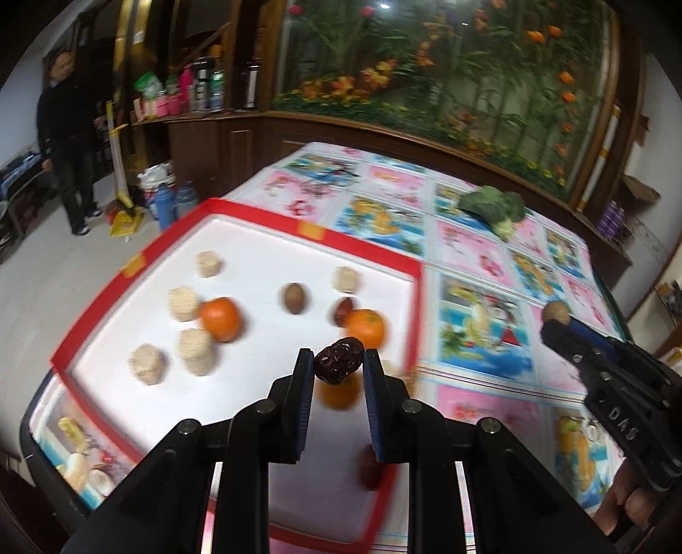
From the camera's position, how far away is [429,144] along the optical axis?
1.03 metres

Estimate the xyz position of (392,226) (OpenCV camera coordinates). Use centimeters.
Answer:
(7.7, -8.6, 35.6)

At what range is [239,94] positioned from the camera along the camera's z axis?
3.596 ft

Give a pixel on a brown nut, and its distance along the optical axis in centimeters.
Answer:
(294, 298), 20.3 centimeters

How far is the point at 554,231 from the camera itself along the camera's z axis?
453 mm

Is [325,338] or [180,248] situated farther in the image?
[180,248]

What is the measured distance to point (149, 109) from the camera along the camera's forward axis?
1046 mm

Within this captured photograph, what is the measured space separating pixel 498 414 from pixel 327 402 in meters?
0.15

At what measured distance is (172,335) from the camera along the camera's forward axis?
6.89 inches

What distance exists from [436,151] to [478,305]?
1053 millimetres

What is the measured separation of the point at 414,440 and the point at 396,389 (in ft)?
0.08

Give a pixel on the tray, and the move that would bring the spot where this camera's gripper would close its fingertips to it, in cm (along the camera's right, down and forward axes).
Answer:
(273, 222), offset (-7.1, -10.8, 14.7)

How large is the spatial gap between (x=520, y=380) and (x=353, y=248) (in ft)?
0.73

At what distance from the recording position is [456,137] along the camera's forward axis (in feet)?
3.37

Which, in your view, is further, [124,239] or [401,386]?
[124,239]

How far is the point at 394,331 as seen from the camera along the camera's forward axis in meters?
0.22

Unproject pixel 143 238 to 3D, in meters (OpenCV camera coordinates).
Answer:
(-1.280, -0.327, 1.369)

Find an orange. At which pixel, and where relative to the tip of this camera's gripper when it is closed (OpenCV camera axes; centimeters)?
(339, 394), offset (0.1, 3.1, 2.3)

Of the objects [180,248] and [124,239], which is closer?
[180,248]

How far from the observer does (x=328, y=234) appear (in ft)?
0.88

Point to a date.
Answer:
(339, 360)
